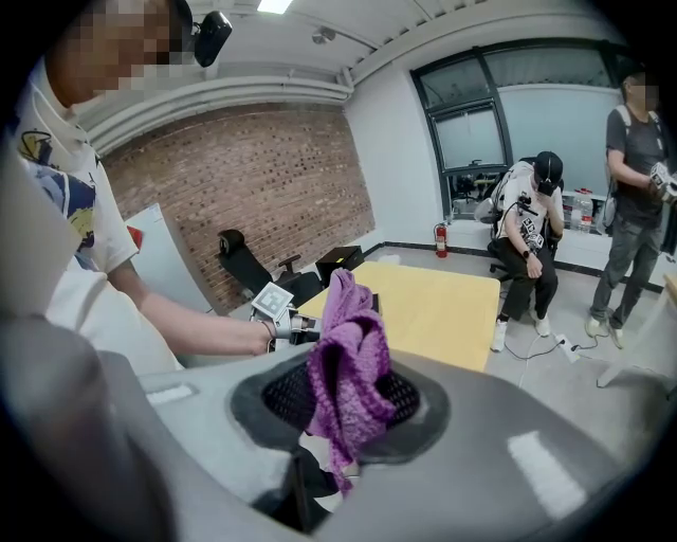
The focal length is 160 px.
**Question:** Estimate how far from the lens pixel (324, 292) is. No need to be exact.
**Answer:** Around 67 cm.

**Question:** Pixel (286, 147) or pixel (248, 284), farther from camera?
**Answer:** Pixel (286, 147).

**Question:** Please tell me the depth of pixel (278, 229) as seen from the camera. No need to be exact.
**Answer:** Around 176 cm.

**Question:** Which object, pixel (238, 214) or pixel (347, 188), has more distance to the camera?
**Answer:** Pixel (347, 188).

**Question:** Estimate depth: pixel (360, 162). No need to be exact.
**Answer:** Around 227 cm.

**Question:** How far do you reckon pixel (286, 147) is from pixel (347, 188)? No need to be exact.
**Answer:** Around 101 cm.

